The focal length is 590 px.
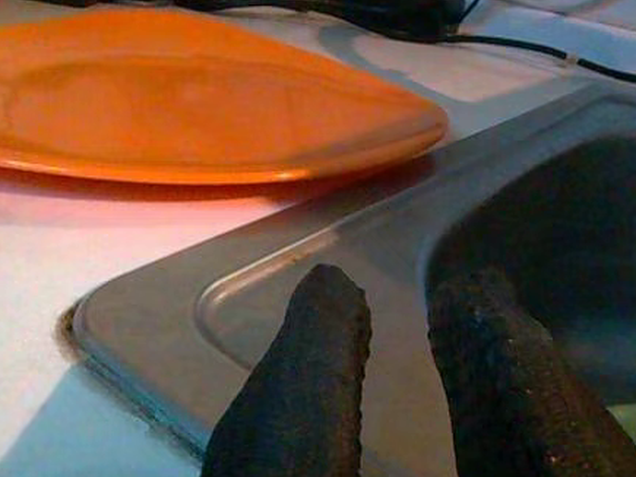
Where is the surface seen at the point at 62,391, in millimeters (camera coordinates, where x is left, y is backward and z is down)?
(58, -136, 35)

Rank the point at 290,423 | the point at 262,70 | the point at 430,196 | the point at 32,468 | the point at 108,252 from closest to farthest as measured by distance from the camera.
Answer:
the point at 290,423
the point at 32,468
the point at 108,252
the point at 430,196
the point at 262,70

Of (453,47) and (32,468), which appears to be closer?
(32,468)

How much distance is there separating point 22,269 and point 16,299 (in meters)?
0.01

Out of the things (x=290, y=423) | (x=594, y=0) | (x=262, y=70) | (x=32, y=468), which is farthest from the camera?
(x=594, y=0)

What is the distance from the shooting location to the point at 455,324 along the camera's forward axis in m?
0.09

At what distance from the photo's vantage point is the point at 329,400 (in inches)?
2.71

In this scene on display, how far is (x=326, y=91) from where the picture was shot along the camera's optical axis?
1.075ft

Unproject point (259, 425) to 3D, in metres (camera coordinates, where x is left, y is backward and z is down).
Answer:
(0.006, -0.066, 0.021)

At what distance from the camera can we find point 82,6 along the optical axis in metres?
0.49

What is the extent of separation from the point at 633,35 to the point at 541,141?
0.22 m

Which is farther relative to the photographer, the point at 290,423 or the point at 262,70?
the point at 262,70

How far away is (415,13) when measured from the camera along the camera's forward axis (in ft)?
1.69

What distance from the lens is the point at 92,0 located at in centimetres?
49.6

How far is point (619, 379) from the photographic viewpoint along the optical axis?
400 millimetres

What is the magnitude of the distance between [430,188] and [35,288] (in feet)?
0.49

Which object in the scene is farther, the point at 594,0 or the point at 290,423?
the point at 594,0

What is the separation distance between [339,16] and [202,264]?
0.41 meters

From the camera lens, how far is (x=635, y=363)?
0.40m

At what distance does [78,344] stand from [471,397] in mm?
106

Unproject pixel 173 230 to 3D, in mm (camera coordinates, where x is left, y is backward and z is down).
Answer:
(48, -202, -3)

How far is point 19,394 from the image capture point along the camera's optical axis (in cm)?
13.5

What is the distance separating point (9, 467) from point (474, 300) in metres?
0.10
